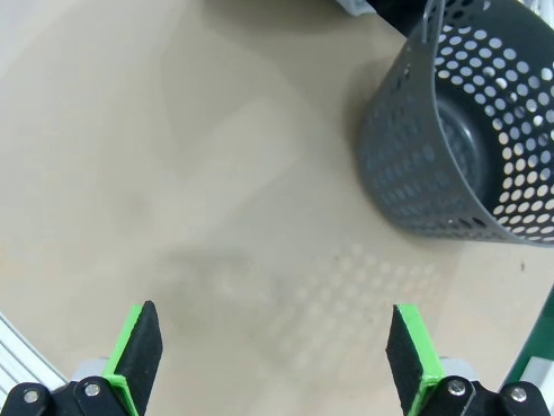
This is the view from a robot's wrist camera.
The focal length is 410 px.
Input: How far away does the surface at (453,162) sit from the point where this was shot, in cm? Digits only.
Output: 26.5
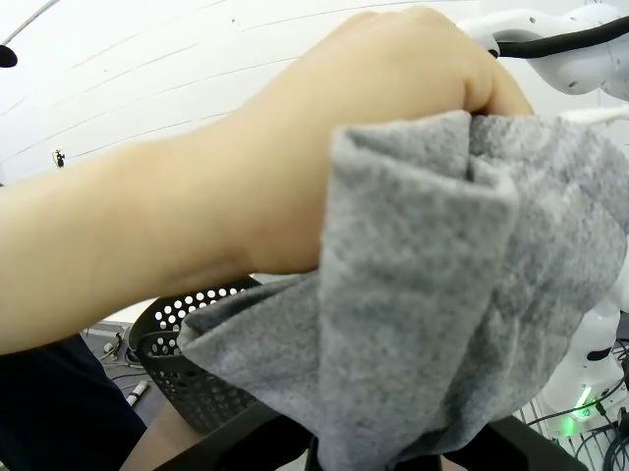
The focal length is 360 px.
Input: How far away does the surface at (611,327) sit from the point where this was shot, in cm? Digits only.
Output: 46.9
